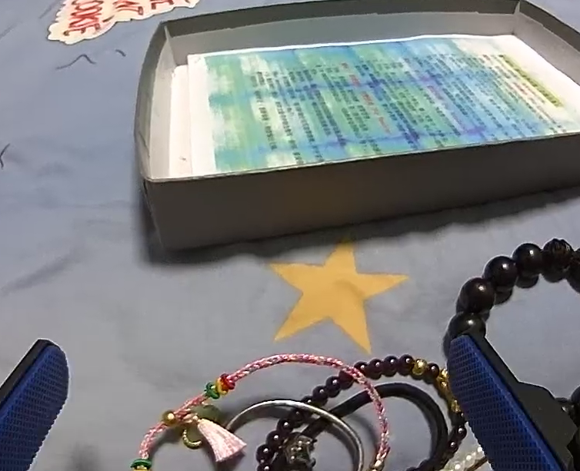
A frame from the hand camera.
(1) What's the depth to pixel column 300, row 31? [meters] Roughly is fine. Reply in plain English.
Solution: 0.32 m or so.
(2) i need the depth for the shallow grey cardboard tray at column 413, row 194
[meters] Roughly is fine. Reply in plain English.
Solution: The camera is 0.19 m from the shallow grey cardboard tray at column 413, row 194.
(3) depth from camera for pixel column 43, row 71
[meters] Roughly is fine. Reply in plain English.
Solution: Depth: 0.31 m.
(4) What is the direct line distance between pixel column 190, row 202 and the shallow grey cardboard tray at column 413, row 194? [meters] Roughly is fine. Reply in plain English.
Solution: About 0.09 m apart.
(5) Camera distance of pixel column 82, row 210? [meters] Roughly is fine. Reply in plain English.
Solution: Roughly 0.21 m from the viewpoint.
(6) What's the range from the camera to pixel column 451, row 14? [meters] Roughly is fine. Reply in plain English.
Solution: 0.33 m from the camera.
(7) How far is pixel column 190, row 202 from where the picture was taken? [meters] Roughly is fine. Reply in plain English.
Solution: 0.17 m or so.
(8) Along the viewing direction, how far away is pixel column 509, row 314? [meters] Roughly is fine. Reply in plain English.
Solution: I'd estimate 0.17 m.
